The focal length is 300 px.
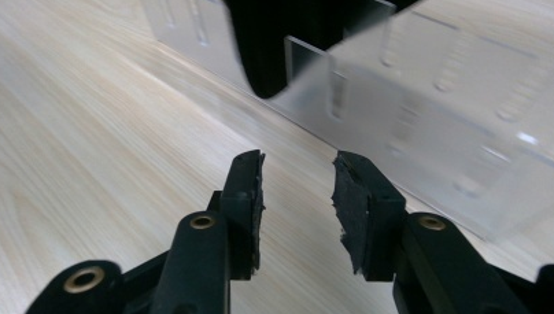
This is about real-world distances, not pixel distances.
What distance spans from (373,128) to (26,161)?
23.0 cm

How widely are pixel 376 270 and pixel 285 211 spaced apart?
0.343 ft

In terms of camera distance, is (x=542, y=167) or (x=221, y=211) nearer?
(x=221, y=211)

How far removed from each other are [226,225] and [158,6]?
233 millimetres

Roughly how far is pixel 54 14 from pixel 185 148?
9.35 inches

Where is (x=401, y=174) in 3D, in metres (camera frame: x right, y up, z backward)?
(0.076, -0.011, -0.183)

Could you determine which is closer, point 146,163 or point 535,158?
point 535,158

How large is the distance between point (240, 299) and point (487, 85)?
0.188m

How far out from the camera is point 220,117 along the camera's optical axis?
22.4cm

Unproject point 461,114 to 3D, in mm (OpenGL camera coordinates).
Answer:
(124, 29, -202)

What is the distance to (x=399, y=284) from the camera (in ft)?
0.243

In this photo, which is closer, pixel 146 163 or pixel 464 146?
pixel 464 146

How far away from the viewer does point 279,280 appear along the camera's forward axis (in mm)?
160

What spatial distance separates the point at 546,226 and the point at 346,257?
12.6cm

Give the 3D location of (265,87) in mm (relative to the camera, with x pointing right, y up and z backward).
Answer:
(-7, 42, -178)

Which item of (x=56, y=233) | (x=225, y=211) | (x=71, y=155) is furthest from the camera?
(x=71, y=155)

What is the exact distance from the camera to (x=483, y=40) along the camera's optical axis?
162mm

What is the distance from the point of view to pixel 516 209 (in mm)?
145

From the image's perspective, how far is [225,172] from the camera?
19.7 cm

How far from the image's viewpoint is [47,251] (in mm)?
167

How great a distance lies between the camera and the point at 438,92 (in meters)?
0.200

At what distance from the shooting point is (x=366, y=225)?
3.03 inches

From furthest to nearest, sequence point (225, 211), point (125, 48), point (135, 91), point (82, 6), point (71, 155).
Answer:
point (82, 6), point (125, 48), point (135, 91), point (71, 155), point (225, 211)
